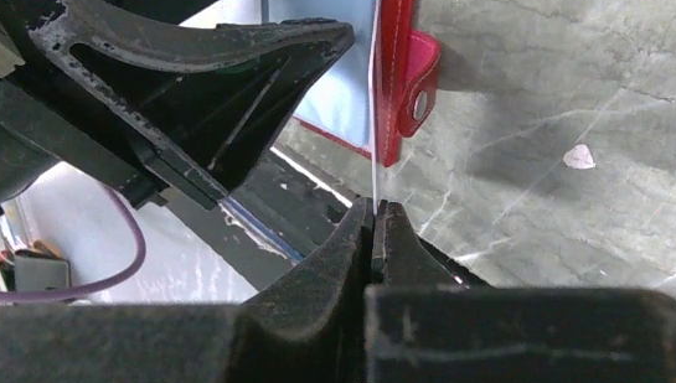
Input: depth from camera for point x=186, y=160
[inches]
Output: 6.8 in
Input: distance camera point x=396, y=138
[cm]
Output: 22.4 cm
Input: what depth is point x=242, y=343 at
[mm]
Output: 38 mm
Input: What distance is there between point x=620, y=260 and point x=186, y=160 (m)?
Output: 0.146 m
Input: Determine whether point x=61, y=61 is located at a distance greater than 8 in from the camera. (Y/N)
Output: N
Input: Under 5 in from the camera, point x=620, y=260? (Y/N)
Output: N
